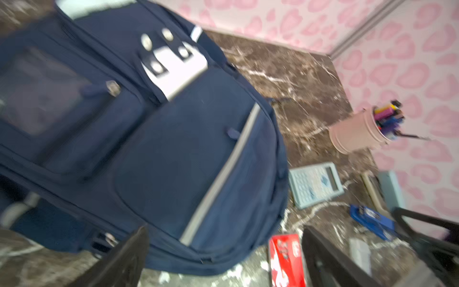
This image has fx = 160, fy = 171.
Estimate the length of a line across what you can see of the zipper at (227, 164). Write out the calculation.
Real size ≈ 22.6 cm
Edges: (183, 244), (260, 107)
Size in the image = √((260 − 183)² + (244 − 107)²) = 157 px
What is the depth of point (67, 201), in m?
0.16
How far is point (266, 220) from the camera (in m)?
0.25
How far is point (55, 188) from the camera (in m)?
0.16
